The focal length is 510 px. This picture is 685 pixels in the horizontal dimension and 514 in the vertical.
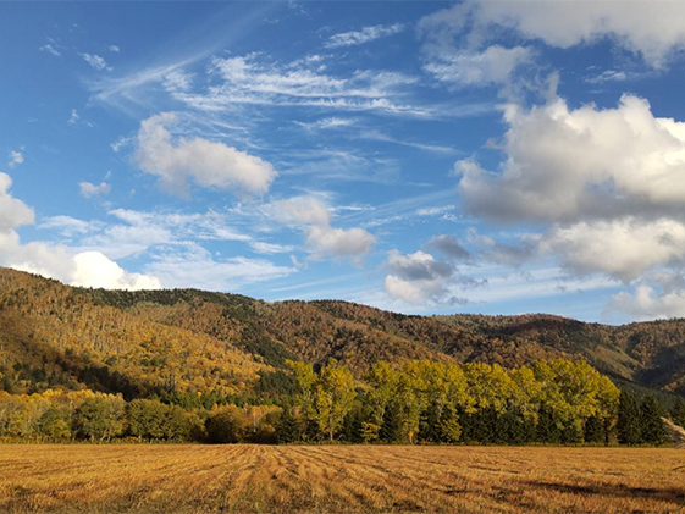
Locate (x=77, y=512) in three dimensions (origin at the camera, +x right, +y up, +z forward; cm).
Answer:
(-1129, -1097, 2183)

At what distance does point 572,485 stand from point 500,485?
4213 millimetres

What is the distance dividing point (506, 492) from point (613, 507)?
5664 millimetres

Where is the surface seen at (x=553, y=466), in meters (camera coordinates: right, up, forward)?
(17.85, -17.85, 42.08)

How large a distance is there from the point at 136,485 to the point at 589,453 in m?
58.4

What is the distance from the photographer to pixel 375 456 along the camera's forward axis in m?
58.8

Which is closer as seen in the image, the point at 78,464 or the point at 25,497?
the point at 25,497

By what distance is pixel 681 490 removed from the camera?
89.4 feet

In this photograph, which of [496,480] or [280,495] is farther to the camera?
[496,480]

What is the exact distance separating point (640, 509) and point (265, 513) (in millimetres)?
16032

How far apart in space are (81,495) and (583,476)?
31.0 metres

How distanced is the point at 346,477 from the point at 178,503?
13.3m

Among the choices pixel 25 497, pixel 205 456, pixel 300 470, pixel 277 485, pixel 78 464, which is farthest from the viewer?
pixel 205 456

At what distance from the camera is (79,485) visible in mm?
30692

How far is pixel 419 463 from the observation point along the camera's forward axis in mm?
46920

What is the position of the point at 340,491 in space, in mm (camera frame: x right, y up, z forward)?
(-109, -12861, 27486)

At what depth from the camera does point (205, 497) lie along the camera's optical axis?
85.2 ft

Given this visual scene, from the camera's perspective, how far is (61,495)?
26570 millimetres

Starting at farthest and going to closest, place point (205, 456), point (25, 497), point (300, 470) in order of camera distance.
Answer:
point (205, 456)
point (300, 470)
point (25, 497)

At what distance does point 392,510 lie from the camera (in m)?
21.7

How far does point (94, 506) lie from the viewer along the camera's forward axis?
2341 cm

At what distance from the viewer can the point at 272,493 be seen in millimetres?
26956

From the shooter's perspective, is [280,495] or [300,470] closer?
[280,495]
